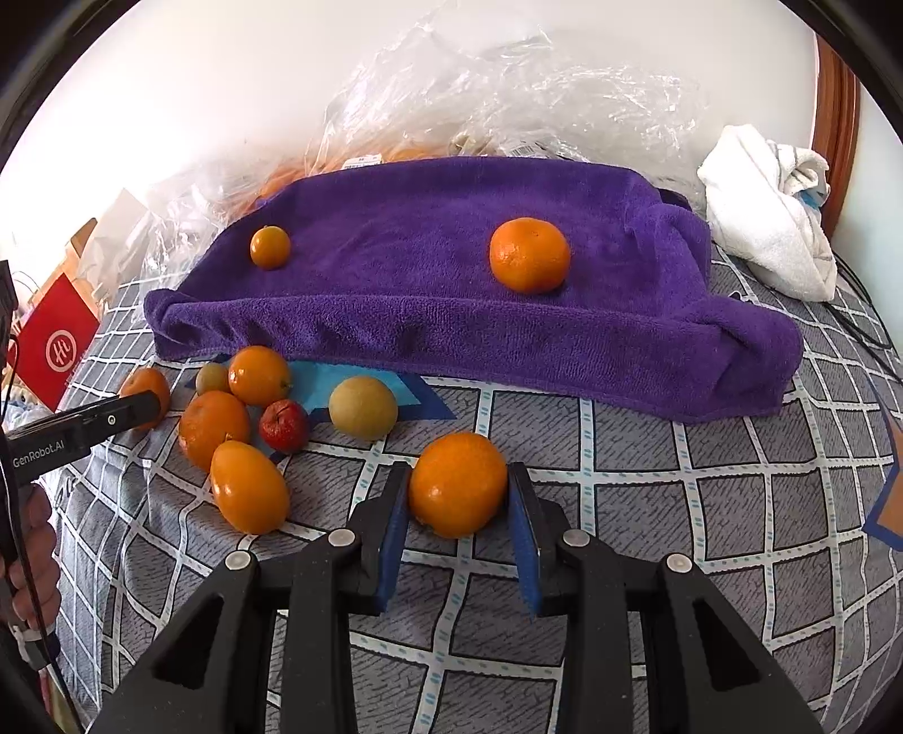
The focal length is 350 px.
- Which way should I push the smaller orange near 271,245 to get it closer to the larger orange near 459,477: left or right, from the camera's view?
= right
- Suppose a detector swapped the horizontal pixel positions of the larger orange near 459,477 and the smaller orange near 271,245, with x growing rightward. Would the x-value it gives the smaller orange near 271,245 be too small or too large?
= too large
